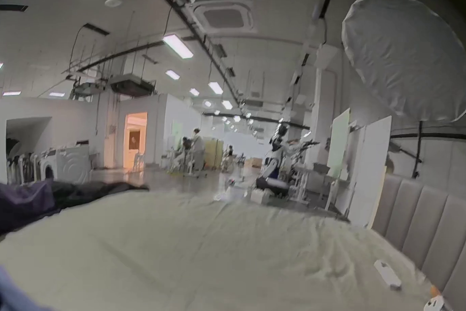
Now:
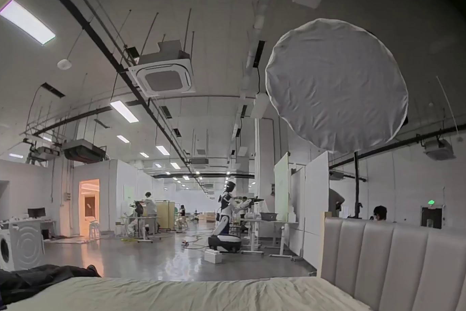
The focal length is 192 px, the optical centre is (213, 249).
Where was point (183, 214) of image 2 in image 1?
[230, 154]
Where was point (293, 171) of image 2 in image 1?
[351, 129]
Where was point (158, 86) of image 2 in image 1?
[217, 23]
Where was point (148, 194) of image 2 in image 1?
[197, 130]
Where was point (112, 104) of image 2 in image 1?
[165, 39]
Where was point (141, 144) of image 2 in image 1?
[192, 80]
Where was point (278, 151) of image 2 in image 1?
[338, 107]
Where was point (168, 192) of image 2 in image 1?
[216, 131]
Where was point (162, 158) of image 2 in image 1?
[213, 97]
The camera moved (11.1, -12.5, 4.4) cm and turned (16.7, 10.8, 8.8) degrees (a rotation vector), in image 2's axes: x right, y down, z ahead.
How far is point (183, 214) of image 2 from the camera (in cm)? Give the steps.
Match in image 1: (230, 154)
Lens distortion: too large to triangulate
Estimated depth ≈ 712.4 cm
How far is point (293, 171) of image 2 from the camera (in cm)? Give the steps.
Match in image 1: (351, 129)
Lens distortion: too large to triangulate
Estimated depth ≈ 391.3 cm
